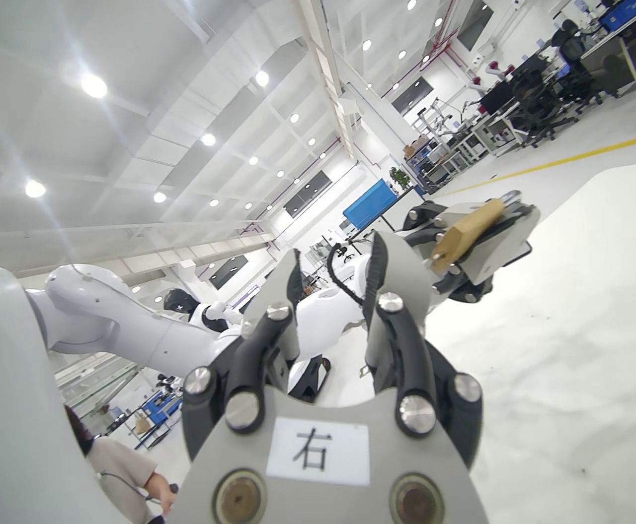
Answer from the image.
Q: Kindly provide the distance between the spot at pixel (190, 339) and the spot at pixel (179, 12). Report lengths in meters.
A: roughly 4.01 meters
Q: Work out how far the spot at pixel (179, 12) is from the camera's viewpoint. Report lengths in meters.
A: roughly 2.57 meters
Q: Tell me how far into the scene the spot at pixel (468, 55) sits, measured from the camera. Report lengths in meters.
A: roughly 5.68 meters
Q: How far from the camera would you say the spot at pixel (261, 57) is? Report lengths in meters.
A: roughly 3.58 meters
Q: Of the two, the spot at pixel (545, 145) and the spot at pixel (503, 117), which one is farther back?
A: the spot at pixel (503, 117)
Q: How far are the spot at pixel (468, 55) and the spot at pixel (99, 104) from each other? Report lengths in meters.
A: roughly 7.73 meters
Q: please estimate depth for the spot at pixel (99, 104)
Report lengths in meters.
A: roughly 2.71 meters
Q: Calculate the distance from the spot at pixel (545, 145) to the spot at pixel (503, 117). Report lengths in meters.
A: roughly 0.84 meters
